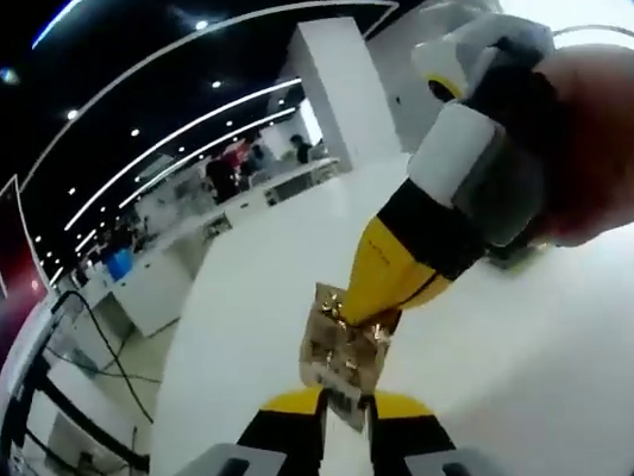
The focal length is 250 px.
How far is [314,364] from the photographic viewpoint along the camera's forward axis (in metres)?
0.123

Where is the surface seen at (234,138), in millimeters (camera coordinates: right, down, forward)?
(-1669, -2016, 4611)

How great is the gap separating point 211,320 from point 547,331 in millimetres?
440

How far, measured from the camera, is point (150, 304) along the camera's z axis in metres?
2.219

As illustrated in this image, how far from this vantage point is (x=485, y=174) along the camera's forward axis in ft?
0.192

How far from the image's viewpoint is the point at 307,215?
685mm

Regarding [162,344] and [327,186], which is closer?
[327,186]

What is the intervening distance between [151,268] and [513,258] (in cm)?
274.7

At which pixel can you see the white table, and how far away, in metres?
[551, 357], 0.104 metres

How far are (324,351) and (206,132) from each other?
5331mm

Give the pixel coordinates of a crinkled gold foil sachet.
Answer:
(343, 348)

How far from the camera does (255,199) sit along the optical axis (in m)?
2.323

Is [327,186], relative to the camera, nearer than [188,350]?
No

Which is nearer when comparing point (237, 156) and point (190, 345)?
point (190, 345)

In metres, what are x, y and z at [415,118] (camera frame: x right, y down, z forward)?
(1.263, -1.675, 2.972)

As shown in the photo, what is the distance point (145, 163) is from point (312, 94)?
3758 millimetres

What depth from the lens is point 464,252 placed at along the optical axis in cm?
7.4

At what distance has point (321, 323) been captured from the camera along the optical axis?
125 millimetres

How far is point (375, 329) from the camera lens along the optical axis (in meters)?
0.108
